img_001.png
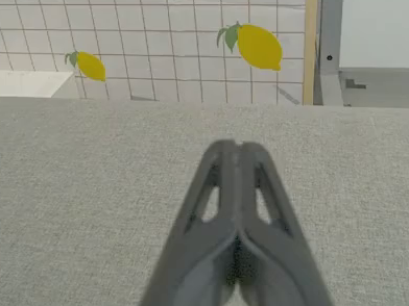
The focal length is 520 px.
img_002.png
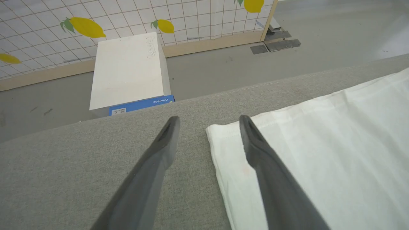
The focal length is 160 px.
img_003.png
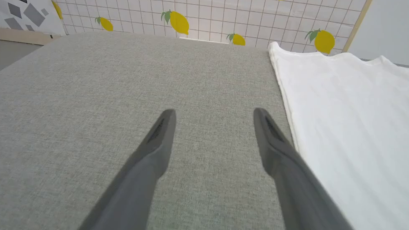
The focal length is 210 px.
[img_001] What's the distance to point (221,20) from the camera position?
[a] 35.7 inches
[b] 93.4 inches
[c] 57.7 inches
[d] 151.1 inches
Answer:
[a] 35.7 inches
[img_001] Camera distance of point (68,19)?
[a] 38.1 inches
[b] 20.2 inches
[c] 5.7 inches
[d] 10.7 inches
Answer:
[a] 38.1 inches
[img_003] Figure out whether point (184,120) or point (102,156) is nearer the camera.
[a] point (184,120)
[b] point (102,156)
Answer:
[b] point (102,156)
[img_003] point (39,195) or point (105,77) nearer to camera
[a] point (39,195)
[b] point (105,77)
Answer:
[a] point (39,195)
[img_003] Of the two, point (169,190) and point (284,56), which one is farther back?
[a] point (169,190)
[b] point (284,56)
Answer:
[b] point (284,56)
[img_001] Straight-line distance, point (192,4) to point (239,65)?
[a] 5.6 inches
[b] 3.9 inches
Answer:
[a] 5.6 inches
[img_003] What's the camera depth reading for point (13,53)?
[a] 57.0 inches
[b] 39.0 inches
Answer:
[b] 39.0 inches
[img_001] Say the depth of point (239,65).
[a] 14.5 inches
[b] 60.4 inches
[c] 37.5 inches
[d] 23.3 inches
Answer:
[c] 37.5 inches
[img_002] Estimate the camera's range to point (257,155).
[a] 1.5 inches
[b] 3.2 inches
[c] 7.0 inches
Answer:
[b] 3.2 inches
